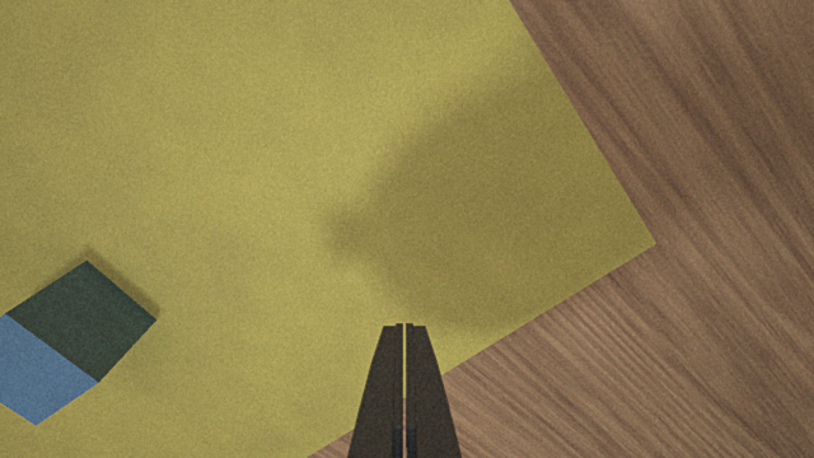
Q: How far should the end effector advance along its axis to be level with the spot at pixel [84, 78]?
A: The along-axis distance from the fingertips to the spot at pixel [84, 78] works out to 0.036 metres.
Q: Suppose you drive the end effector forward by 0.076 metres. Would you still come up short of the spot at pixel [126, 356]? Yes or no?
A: no
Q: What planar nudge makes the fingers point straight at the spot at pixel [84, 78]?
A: In the plane normal to the approach direction, the tool must move to align with the spot at pixel [84, 78] by 0.098 metres left and 0.074 metres up.
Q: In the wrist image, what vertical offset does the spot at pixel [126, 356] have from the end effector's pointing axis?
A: Looking through the wrist camera, the vertical separation between the gripper's forward line and the spot at pixel [126, 356] is 0.035 metres down.
